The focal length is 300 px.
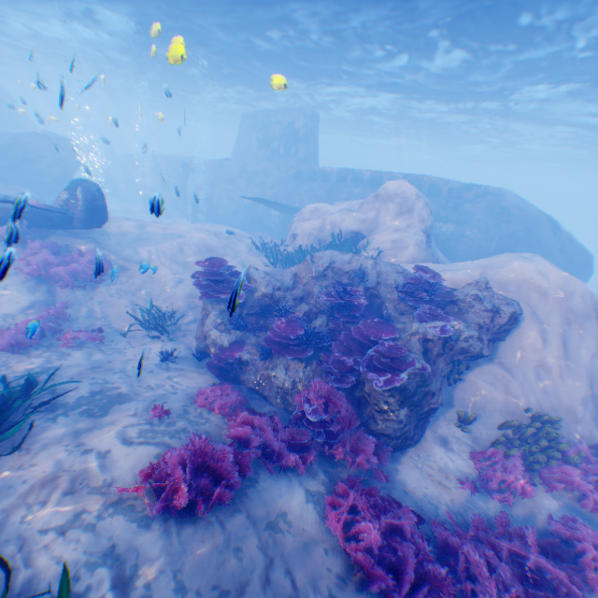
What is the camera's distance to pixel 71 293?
1056cm

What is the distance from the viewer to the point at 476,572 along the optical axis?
4328 mm

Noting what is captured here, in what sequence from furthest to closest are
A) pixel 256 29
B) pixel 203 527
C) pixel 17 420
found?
pixel 256 29 > pixel 17 420 > pixel 203 527

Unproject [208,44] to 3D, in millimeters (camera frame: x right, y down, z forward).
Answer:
(-5899, -16659, 19562)

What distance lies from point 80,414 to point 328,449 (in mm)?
4927

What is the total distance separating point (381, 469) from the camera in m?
6.33

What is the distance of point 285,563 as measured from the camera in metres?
3.97

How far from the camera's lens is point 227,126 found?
57.3 meters

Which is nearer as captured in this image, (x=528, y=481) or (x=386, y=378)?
(x=386, y=378)

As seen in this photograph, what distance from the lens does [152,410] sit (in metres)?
5.91

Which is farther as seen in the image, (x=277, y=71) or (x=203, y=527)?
(x=277, y=71)

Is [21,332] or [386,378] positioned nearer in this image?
[386,378]

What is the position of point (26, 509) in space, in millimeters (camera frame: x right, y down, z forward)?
(-3473, 2687, 3812)

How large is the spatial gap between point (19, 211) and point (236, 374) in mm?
5517

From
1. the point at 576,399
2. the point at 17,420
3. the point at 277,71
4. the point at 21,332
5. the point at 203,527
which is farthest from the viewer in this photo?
the point at 277,71

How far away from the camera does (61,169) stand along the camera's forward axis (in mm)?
22188

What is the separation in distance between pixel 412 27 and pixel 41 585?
2092cm

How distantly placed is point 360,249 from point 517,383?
811 cm

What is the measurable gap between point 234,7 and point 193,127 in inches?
2393

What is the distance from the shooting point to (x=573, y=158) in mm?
39719

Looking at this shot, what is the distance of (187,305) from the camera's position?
11.4 meters

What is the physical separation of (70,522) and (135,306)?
8244 millimetres

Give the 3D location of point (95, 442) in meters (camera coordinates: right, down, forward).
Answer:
(-3.41, 2.41, 5.02)
